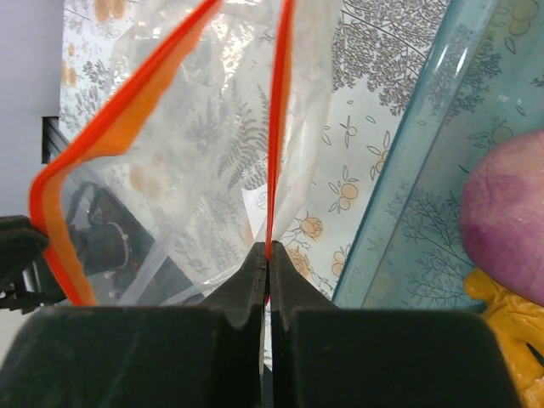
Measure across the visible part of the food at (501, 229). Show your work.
Physical span ~ 5.9 cm
Edges: (501, 144), (501, 284)
Apparent span = 284 - 144 = 140 px
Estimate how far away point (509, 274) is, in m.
0.127
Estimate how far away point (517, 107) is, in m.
0.168
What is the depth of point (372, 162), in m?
0.222
